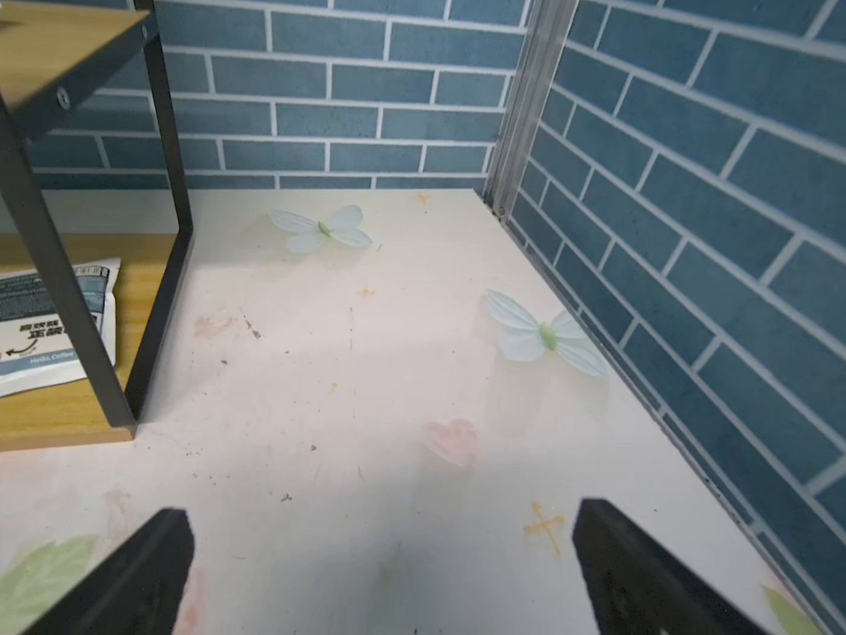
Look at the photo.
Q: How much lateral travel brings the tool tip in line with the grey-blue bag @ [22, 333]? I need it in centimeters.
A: left: 22.9
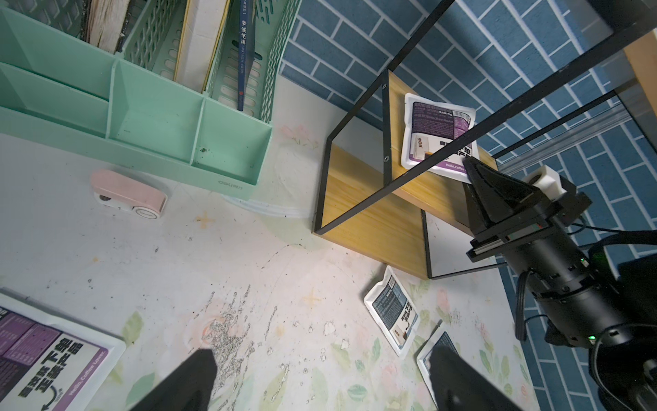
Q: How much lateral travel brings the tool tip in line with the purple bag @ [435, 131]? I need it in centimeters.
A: right: 14.8
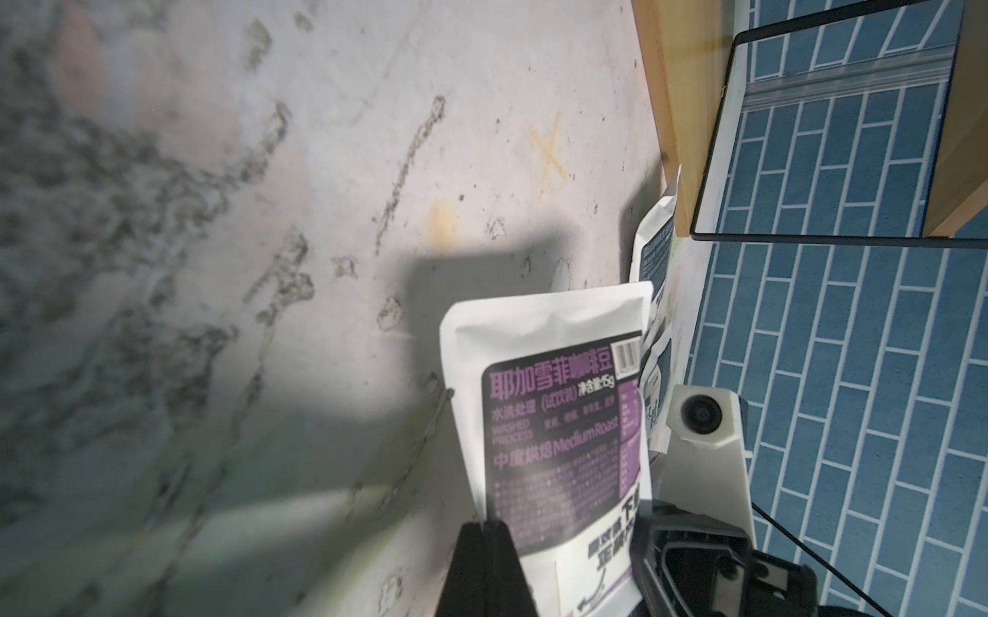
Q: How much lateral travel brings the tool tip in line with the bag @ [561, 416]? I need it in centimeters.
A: right: 2.5
